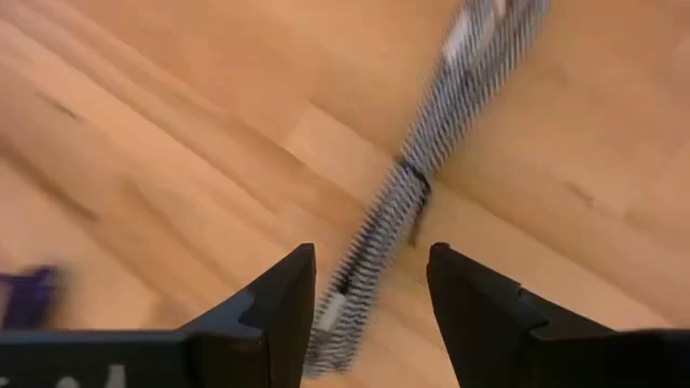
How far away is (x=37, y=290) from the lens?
0.602 feet

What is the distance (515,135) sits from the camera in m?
0.128

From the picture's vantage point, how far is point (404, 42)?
0.136m

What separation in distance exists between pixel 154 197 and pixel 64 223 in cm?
6.0

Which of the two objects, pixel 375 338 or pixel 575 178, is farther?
pixel 375 338

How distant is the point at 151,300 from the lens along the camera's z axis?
17.1 cm

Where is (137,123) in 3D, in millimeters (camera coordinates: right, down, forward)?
(-99, -35, 167)

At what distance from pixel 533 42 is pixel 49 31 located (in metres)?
0.226

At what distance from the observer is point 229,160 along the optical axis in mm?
157

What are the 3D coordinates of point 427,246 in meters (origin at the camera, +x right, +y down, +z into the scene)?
(0.034, 0.020, 0.138)

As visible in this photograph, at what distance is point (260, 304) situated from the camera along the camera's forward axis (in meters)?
0.066

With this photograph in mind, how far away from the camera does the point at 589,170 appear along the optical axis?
0.123m

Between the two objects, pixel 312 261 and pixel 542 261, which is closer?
pixel 312 261

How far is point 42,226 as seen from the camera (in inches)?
7.32

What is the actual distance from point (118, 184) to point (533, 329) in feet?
0.609

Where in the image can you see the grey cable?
(410, 205)

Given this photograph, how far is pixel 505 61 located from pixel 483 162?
0.118 feet

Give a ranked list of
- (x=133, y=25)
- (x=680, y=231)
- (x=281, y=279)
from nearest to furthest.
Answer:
1. (x=281, y=279)
2. (x=680, y=231)
3. (x=133, y=25)
